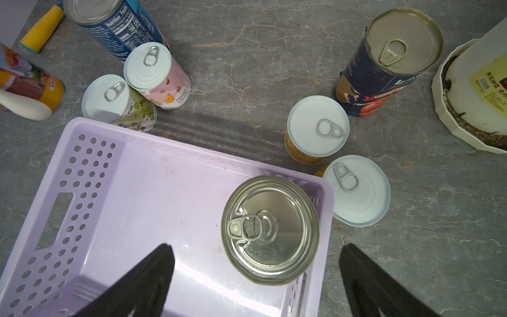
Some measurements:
I want to know the distance between the gripper fingertips and the blue can near x=117, y=21. Answer: The fingertips are 12.1 in from the blue can near x=117, y=21.
Determine the axial distance between the fingertips and the silver-topped can near x=270, y=220. Answer: 2.1 in along the approach axis.
Is the silver-topped can near x=270, y=220 on the gripper's right or left side? Answer: Should be right.
